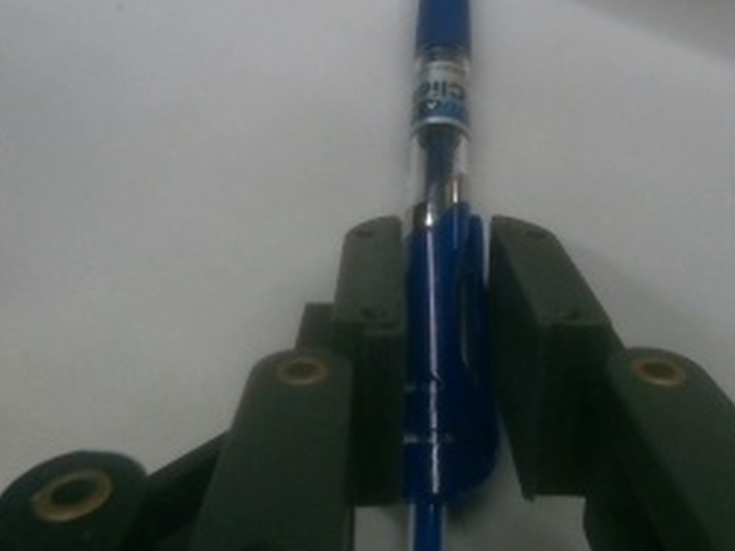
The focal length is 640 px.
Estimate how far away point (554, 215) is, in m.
0.121
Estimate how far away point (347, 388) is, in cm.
6.3
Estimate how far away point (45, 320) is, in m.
0.117
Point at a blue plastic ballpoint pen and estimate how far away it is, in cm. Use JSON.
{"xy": [452, 423], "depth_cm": 8.2}
